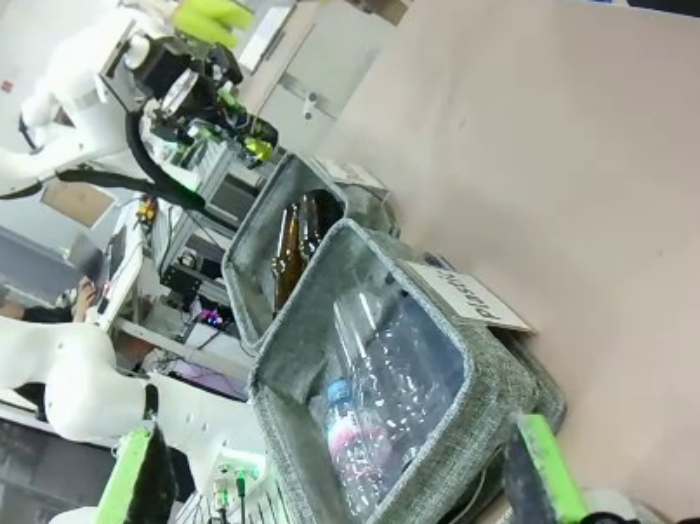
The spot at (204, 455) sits 101 cm from the camera.
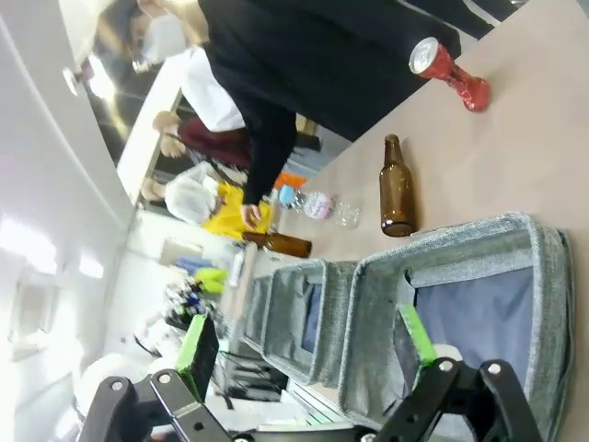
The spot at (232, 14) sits 61 cm from the camera.
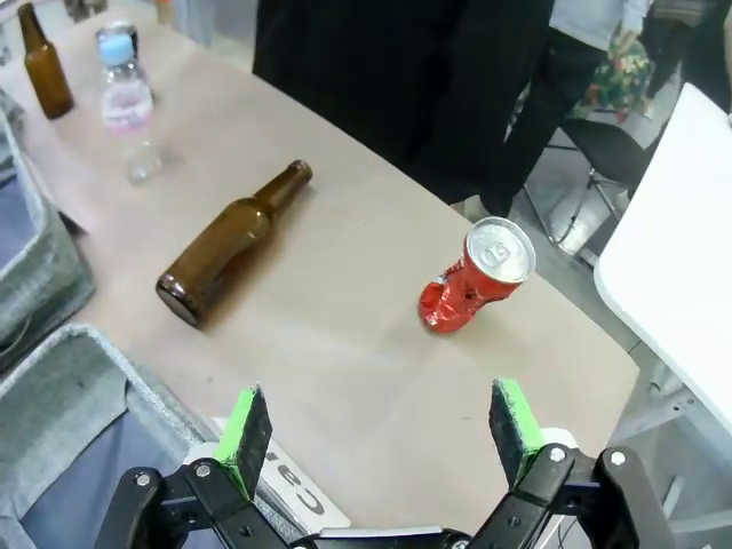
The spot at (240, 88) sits 53 cm from the camera.
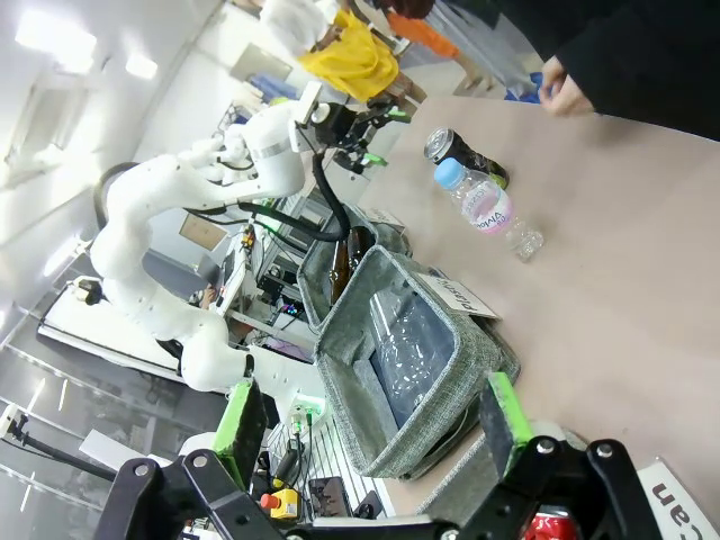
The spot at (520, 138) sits 60 cm from the camera.
